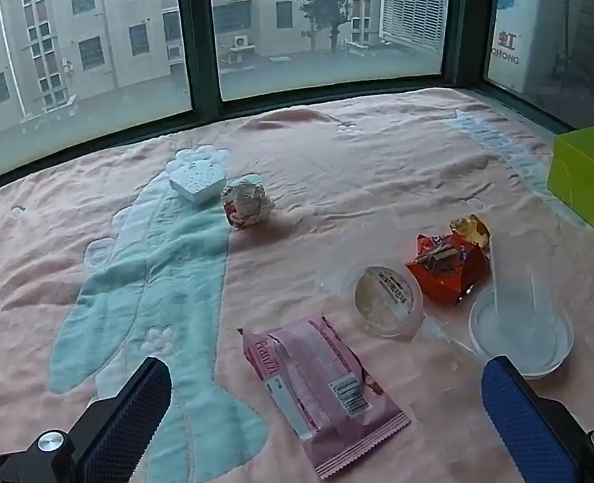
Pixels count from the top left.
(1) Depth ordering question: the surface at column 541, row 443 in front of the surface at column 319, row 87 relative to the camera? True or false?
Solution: true
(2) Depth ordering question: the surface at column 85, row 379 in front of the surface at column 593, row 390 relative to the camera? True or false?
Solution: false
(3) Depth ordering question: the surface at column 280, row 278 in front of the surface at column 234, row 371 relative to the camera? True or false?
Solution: false
